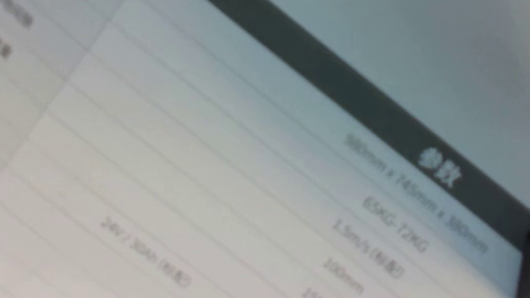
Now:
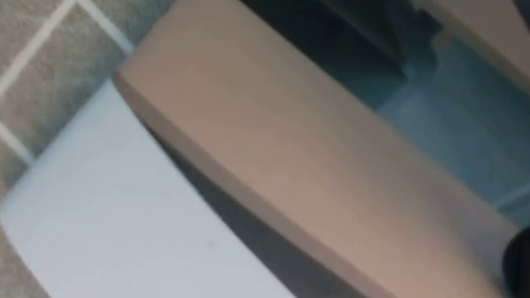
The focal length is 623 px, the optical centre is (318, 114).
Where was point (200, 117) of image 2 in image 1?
out of view
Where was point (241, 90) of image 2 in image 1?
out of view
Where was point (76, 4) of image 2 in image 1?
out of view
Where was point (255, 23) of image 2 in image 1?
out of view
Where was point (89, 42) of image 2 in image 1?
out of view
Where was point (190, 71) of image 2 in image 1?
out of view
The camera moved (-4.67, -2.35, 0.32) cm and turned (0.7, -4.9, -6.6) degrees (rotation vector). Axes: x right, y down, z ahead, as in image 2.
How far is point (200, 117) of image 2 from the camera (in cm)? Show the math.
In image 1: out of view, so can't triangulate
Estimated depth ≈ 13.4 cm
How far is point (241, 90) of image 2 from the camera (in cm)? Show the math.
In image 1: out of view, so can't triangulate
Estimated depth ≈ 13.4 cm
